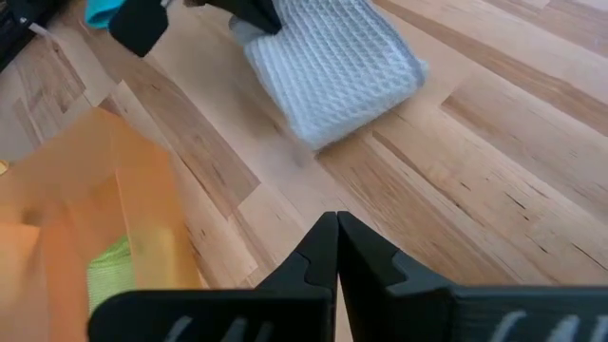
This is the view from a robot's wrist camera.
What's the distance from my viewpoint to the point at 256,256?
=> 9.5 in
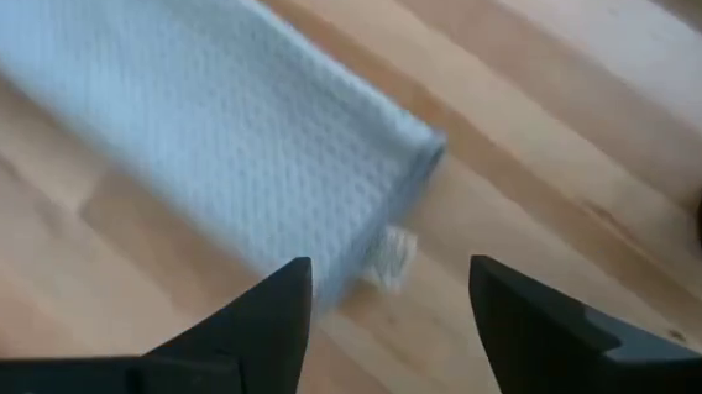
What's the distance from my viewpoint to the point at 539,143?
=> 7.4 in
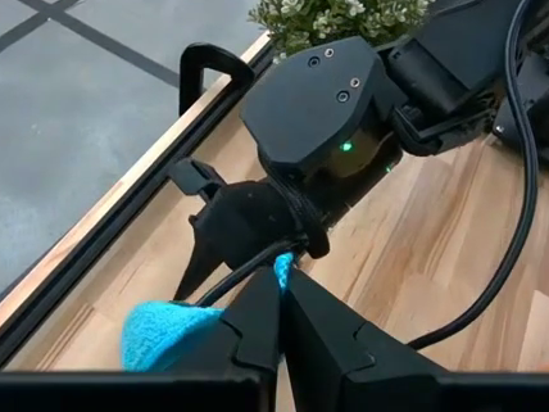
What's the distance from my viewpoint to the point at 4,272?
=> 47.1 in
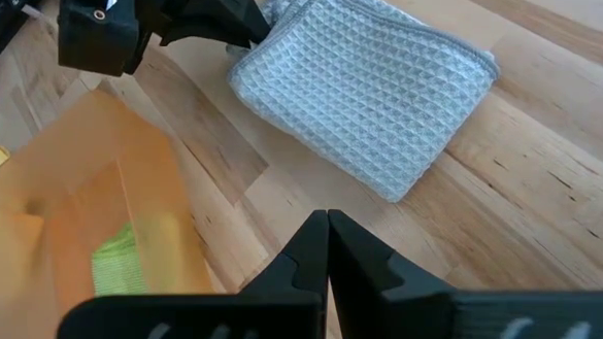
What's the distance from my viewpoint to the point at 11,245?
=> 12.4 in
